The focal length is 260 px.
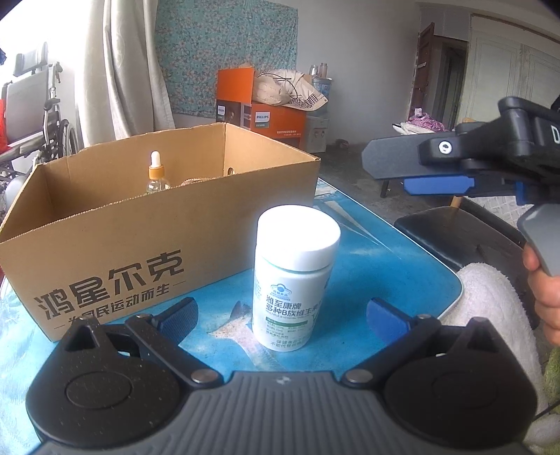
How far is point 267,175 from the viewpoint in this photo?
225mm

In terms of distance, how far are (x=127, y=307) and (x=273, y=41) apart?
7.860 ft

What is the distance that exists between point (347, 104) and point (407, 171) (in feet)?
9.66

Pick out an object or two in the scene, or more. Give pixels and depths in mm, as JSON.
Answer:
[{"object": "white vitamin bottle", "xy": [294, 280], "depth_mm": 153}, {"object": "table", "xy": [403, 266], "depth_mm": 317}, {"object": "cardboard box", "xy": [140, 252], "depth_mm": 182}]

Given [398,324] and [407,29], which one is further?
[407,29]

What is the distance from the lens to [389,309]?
116mm

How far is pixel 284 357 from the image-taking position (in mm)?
199

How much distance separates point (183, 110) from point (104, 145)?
1.76m

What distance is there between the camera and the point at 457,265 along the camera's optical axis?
427 millimetres

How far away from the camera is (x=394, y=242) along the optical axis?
36.6 cm

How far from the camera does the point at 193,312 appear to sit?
12.5 centimetres

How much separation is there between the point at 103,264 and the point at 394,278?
304mm

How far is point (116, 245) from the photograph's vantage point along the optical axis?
165 millimetres

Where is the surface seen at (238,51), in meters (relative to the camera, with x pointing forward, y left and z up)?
(1.705, 0.357, 1.512)

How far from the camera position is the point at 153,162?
290 mm

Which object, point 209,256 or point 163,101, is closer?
point 209,256

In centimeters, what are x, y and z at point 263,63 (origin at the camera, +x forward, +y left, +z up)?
(188.1, 16.2, 150.3)

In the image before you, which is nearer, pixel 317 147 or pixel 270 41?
pixel 270 41
